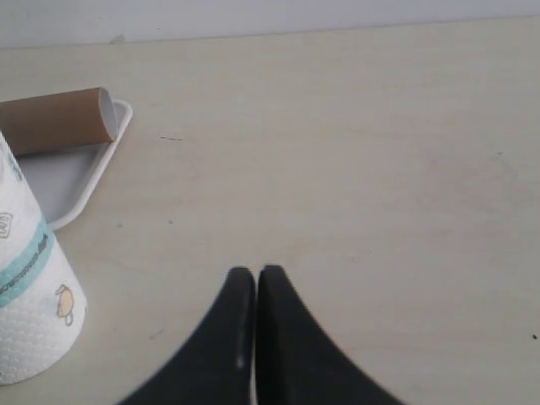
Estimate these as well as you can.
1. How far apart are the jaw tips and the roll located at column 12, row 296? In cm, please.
Close to 18.7 cm.
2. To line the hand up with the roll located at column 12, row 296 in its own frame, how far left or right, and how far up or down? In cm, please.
You'd move 12.4 cm left and 7.8 cm down.
